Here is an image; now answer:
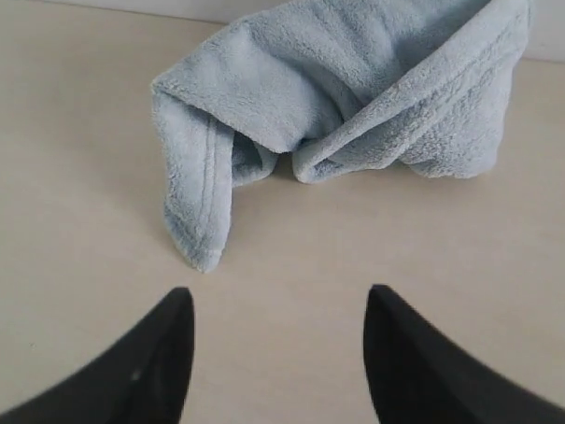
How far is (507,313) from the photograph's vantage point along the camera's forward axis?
290 mm

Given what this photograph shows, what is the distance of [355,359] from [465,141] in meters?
0.160

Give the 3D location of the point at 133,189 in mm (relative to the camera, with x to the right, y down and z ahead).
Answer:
(-127, -20, 391)

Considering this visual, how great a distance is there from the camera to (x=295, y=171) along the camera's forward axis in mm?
354

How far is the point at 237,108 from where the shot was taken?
0.308m

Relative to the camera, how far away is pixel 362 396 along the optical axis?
0.911 ft

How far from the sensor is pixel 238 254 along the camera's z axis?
0.342 metres

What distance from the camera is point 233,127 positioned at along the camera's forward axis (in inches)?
12.49

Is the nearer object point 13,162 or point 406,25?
point 406,25

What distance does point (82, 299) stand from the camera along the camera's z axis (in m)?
0.343

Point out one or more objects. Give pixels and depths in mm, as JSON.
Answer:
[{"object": "towel", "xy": [358, 95], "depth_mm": 313}]

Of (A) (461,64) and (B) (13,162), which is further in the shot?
(B) (13,162)

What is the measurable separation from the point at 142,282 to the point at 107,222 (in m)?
0.067

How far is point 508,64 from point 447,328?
0.176m

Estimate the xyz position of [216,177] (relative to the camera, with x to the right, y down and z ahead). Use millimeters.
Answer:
(-47, -24, 328)

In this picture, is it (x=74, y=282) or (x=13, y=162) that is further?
(x=13, y=162)

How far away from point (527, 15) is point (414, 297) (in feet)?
0.665

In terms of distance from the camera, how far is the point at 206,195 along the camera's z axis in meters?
0.326
